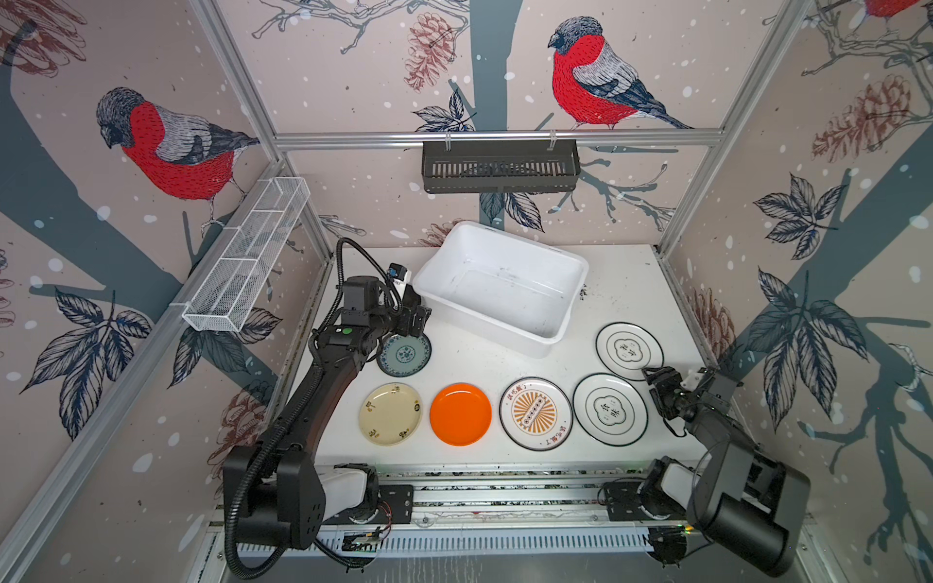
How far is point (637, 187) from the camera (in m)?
1.094
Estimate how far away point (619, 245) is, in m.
1.254
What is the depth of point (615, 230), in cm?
122.5
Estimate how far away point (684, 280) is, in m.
1.156
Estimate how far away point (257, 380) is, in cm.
90.7
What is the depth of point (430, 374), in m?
0.952
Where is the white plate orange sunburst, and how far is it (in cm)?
(535, 412), 86.9 cm
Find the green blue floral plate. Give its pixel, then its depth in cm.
(398, 356), 97.5 cm
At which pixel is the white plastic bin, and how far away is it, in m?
(514, 290), 1.128 m
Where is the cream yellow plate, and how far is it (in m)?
(391, 411), 0.876 m
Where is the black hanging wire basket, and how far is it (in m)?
(485, 166), 1.071 m
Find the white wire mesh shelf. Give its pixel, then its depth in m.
(257, 229), 0.854 m
